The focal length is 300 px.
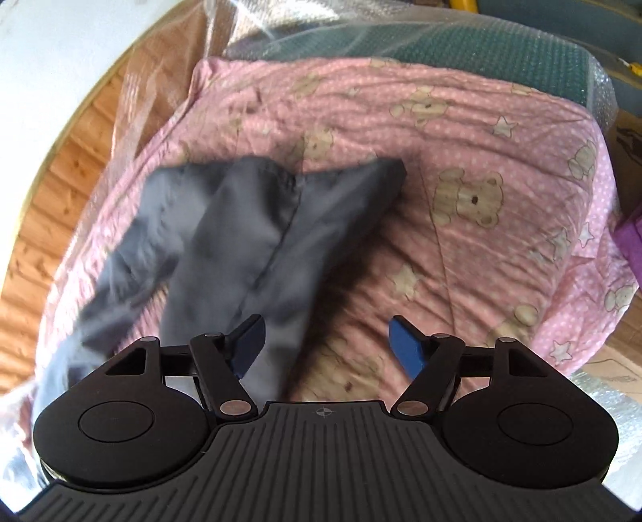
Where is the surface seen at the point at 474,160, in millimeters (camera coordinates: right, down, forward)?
(126, -88, 226)

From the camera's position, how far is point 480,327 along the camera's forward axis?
0.598 ft

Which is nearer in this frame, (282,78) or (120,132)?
(282,78)

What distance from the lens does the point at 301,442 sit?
4.9 cm

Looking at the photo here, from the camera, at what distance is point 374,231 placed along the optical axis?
24.0cm

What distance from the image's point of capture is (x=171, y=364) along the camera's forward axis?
8.0cm

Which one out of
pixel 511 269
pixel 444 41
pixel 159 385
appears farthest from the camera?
pixel 444 41

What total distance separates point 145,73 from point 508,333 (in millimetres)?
767

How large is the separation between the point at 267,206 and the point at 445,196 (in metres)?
0.152

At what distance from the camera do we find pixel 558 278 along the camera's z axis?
6.84 inches

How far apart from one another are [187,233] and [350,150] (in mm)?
214

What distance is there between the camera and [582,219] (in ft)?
0.568

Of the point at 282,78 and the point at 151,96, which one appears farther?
the point at 151,96

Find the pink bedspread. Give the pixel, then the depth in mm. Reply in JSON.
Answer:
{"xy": [462, 133], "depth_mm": 240}

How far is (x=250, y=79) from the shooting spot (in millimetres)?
468

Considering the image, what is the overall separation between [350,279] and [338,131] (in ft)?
0.566

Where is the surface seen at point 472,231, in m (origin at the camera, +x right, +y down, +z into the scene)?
(0.110, -0.024, 0.208)

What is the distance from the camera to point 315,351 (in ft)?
0.721
